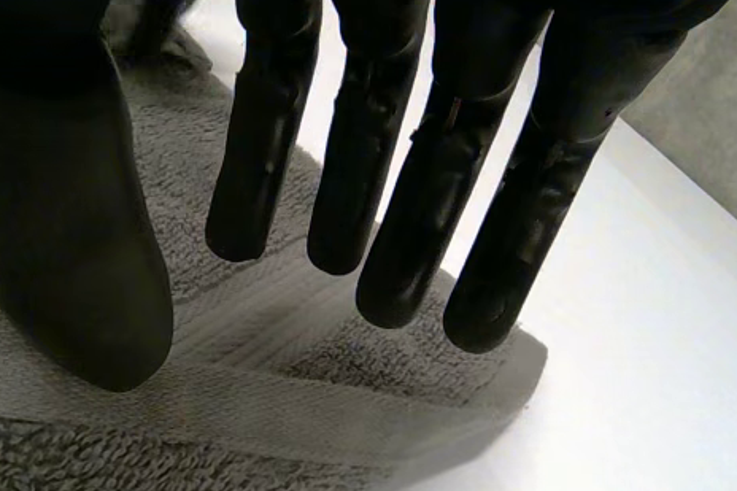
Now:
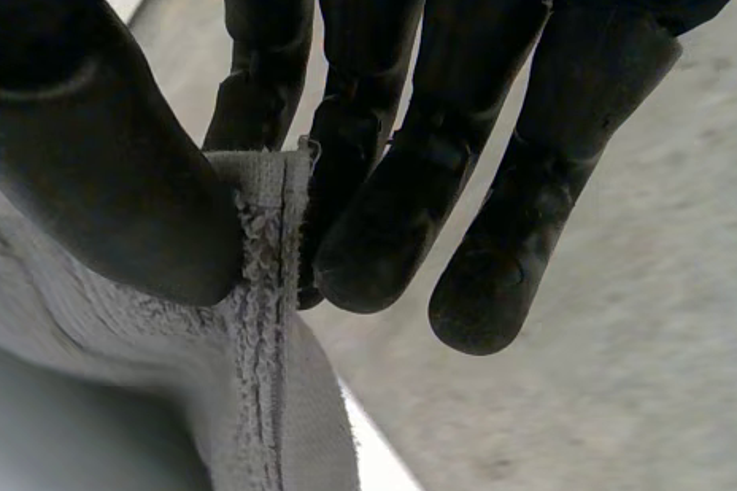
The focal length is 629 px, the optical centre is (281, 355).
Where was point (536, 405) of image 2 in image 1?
out of view
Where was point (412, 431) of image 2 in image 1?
out of view
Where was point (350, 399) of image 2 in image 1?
[660, 157]
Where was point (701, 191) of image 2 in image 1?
out of view
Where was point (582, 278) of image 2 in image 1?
out of view
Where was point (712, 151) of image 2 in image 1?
out of view
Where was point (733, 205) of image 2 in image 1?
out of view
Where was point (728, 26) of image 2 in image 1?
out of view
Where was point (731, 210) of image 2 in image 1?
out of view
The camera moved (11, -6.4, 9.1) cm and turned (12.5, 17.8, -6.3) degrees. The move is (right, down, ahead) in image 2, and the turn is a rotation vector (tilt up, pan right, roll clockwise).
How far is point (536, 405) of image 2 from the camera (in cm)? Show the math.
In image 1: out of view, so can't triangulate
Depth ≈ 55.6 cm
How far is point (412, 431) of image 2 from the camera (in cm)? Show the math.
In image 1: out of view, so can't triangulate
Depth ≈ 61.8 cm
